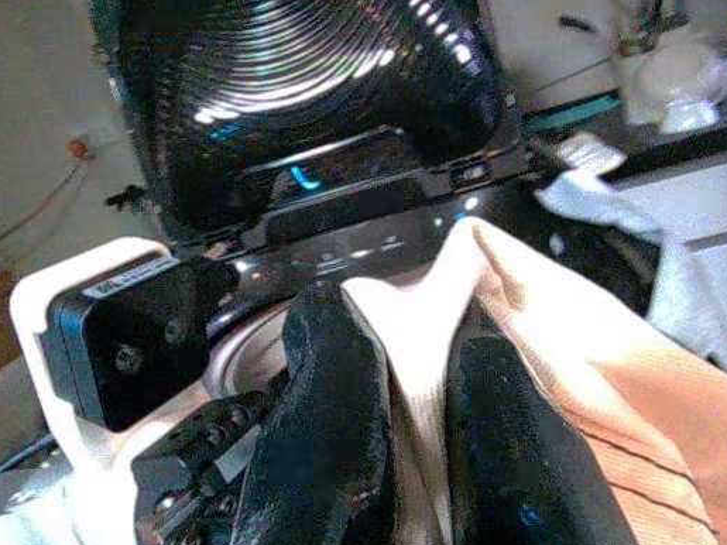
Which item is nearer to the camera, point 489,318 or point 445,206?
point 489,318

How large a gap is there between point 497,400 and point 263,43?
0.709 metres

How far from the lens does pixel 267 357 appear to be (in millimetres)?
630

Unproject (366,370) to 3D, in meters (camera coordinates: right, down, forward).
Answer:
(0.000, 0.012, 0.068)

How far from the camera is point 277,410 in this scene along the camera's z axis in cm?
6.5

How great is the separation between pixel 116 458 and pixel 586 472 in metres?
0.142

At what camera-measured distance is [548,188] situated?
0.634 metres

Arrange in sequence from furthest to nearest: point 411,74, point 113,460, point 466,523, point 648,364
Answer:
1. point 411,74
2. point 113,460
3. point 648,364
4. point 466,523

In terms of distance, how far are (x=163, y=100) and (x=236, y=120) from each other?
0.327 feet

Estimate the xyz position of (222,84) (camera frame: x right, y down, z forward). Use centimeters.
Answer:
(-17.5, -23.3, 70.6)

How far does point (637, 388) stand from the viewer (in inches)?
4.15

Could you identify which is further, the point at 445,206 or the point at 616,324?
the point at 445,206

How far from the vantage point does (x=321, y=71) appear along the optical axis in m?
0.692

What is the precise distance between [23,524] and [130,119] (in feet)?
2.088

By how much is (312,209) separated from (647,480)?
2.142 ft

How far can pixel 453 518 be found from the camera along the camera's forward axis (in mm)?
64

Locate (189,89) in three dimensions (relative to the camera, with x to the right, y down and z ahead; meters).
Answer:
(-0.218, -0.229, 0.713)

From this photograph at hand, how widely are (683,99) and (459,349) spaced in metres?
1.229

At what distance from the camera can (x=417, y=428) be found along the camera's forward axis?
2.74 inches

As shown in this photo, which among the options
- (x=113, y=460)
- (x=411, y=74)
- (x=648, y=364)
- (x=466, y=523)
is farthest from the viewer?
(x=411, y=74)

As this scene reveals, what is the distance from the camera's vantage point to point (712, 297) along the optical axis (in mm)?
402

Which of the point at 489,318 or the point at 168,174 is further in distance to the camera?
the point at 168,174

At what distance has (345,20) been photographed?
677 mm
